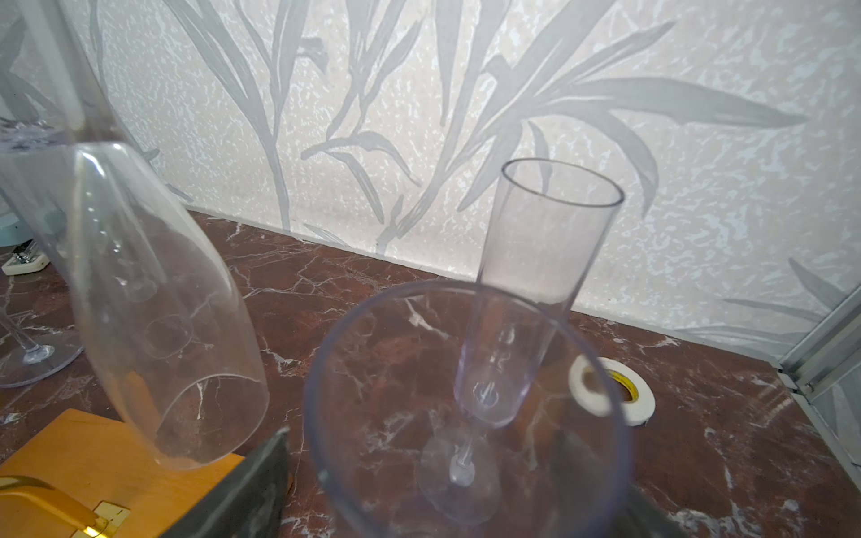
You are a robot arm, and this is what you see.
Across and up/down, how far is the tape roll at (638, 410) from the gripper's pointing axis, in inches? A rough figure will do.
9in right and 7in down

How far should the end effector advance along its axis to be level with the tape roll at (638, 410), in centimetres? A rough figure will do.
about 15cm

